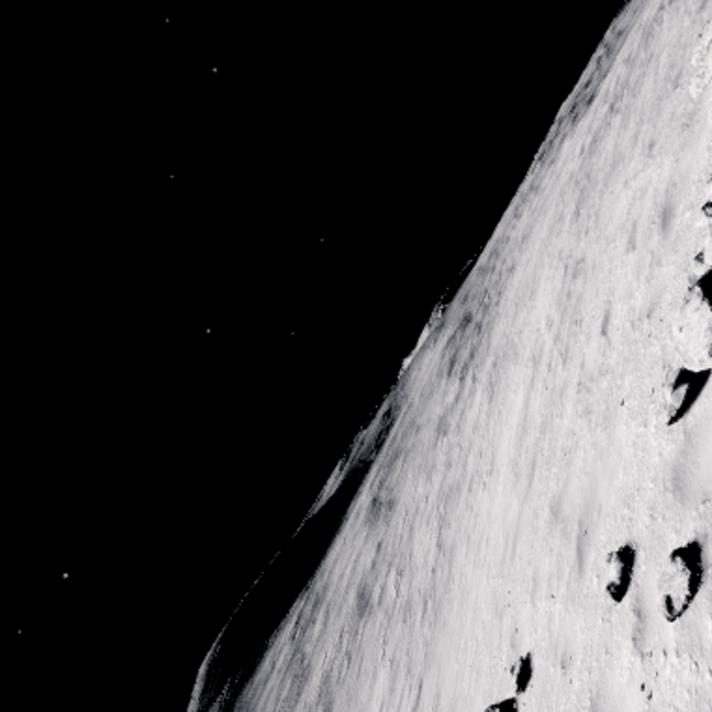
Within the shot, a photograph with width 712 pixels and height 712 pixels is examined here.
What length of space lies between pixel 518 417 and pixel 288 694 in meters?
40.0

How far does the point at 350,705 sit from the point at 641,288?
25.4 metres

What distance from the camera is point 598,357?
9.60 metres

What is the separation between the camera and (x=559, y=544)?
818 cm

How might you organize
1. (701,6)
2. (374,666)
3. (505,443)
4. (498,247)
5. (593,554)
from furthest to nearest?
(498,247), (374,666), (505,443), (701,6), (593,554)

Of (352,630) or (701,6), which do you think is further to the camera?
(352,630)

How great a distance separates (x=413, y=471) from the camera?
38.9m

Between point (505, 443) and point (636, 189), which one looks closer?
point (636, 189)

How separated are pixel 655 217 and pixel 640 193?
1.92m

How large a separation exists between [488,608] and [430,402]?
122ft

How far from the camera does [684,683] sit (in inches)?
155

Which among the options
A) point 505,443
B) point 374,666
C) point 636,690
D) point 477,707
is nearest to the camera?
point 636,690

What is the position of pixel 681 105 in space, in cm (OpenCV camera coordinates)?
(474, -355, 991)

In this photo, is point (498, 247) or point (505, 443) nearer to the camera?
point (505, 443)

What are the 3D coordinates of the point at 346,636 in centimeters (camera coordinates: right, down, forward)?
(-54, 1748, 3495)

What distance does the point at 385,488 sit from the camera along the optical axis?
162ft

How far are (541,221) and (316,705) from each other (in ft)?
101

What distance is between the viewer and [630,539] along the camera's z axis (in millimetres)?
5716

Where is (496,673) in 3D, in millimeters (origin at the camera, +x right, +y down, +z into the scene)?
(2363, 5363, 9555)

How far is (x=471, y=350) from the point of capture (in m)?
38.9

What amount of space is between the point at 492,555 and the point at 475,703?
3.34 meters

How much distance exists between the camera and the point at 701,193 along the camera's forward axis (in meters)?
7.17

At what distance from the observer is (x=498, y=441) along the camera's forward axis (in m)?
18.0
